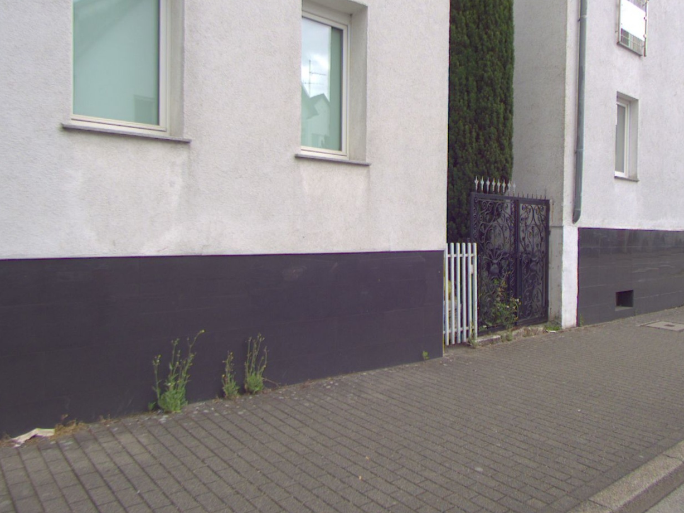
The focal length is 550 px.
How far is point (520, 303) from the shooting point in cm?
758

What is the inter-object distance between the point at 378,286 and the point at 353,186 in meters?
0.99

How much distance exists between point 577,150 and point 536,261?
1750mm

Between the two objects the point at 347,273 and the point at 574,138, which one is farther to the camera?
the point at 574,138

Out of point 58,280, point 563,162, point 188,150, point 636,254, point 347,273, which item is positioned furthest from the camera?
point 636,254

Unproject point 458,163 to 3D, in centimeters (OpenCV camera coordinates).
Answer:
(159, -122, 742)

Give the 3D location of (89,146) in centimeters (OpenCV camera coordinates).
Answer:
(-171, -72, 386)

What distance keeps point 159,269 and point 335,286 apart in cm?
165

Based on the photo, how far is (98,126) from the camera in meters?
4.13

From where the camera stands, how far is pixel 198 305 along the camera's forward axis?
4.36 metres

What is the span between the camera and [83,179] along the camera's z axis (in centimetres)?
386

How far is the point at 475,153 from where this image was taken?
7.34 meters

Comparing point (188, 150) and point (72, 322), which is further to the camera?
point (188, 150)

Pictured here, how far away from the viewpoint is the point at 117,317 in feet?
13.0

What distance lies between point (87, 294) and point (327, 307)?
2.03m

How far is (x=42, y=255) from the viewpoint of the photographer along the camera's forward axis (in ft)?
12.2

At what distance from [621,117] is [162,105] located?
332 inches

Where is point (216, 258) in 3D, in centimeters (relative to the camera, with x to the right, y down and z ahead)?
(-98, 1, 443)

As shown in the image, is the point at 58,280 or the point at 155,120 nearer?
the point at 58,280

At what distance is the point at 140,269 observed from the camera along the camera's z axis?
410 centimetres

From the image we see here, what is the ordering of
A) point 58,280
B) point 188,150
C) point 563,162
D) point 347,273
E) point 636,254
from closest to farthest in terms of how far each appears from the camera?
point 58,280 → point 188,150 → point 347,273 → point 563,162 → point 636,254

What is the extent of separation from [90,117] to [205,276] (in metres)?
1.39

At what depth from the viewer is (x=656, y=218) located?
997cm
